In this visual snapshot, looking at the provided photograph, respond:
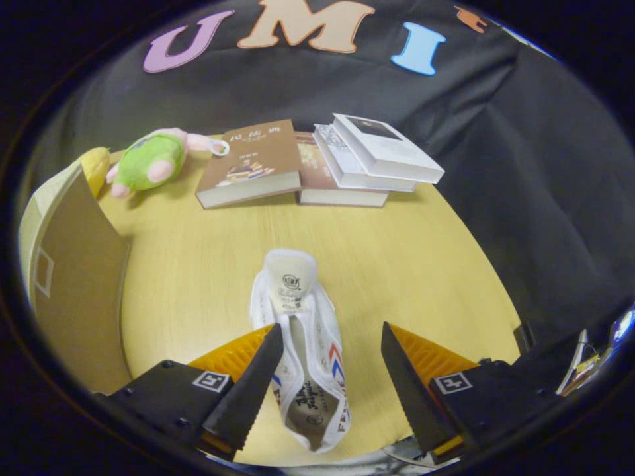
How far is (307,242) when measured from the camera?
1.017 feet

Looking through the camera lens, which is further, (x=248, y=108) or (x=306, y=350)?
(x=248, y=108)

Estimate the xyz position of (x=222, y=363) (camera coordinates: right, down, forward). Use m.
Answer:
(-0.052, 0.073, 0.087)

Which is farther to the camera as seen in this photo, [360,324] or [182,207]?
[182,207]

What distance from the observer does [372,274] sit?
297mm

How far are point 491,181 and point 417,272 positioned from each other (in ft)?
2.267

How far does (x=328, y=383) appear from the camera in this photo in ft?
0.438

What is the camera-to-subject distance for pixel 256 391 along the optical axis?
80 mm

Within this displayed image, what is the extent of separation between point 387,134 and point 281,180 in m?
0.285

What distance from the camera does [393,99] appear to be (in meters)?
0.555

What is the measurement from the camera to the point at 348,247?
1.045 feet

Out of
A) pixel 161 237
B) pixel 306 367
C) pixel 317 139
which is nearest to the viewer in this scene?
pixel 306 367

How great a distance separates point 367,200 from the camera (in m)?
0.373

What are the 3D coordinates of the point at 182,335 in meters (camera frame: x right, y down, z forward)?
(-0.162, 0.126, 0.192)

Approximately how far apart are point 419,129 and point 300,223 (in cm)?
68.8

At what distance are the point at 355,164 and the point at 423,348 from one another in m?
0.328

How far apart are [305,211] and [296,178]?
63 mm

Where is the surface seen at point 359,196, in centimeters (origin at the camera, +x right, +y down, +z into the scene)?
(7.1, -8.4, 36.2)

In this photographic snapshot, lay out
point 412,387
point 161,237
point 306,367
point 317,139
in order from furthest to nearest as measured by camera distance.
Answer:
point 317,139 → point 161,237 → point 306,367 → point 412,387

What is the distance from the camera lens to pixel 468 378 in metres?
0.054

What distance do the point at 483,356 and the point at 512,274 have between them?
23.01 inches

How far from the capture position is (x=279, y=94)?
0.519m

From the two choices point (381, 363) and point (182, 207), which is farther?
point (182, 207)
